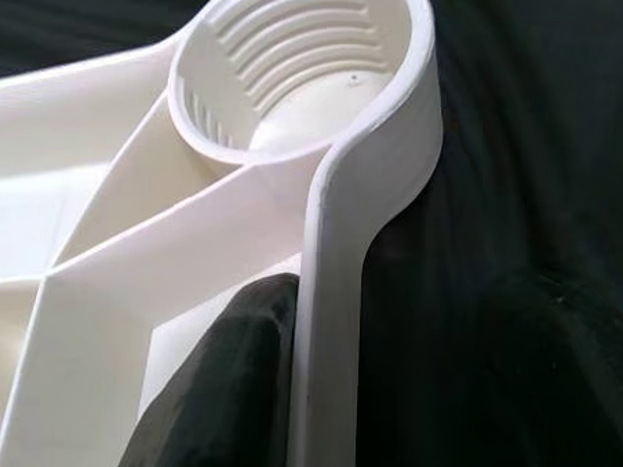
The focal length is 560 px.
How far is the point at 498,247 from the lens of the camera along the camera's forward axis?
0.413ft

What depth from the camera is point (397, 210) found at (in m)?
0.127

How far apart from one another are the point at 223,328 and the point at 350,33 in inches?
3.87

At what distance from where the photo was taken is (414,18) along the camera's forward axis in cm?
11.9

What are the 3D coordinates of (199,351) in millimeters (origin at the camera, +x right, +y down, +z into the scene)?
(-14, 15, 72)

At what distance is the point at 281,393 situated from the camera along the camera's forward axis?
2.85 inches

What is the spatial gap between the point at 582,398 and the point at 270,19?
12.0 cm

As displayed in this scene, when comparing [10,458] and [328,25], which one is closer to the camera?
[10,458]

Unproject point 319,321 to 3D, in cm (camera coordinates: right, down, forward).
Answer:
(0.1, 1.4, 8.8)

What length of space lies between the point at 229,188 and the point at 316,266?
34mm

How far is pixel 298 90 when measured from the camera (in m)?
0.158

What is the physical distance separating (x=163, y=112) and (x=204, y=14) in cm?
2.7

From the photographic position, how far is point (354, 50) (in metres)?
0.149

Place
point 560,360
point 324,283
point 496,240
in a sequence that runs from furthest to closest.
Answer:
point 496,240
point 324,283
point 560,360

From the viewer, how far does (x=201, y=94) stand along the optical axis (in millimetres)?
143

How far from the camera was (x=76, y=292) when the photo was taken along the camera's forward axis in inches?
5.13

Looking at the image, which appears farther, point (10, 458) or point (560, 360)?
point (10, 458)

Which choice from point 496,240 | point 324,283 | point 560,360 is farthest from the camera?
point 496,240

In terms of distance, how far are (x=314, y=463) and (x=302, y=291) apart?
2.5 cm

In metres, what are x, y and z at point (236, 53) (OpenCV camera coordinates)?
(-0.019, -0.046, 0.149)

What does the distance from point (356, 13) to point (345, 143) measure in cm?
5.5

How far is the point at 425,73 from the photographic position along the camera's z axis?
0.368 feet

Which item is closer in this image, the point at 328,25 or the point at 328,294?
the point at 328,294
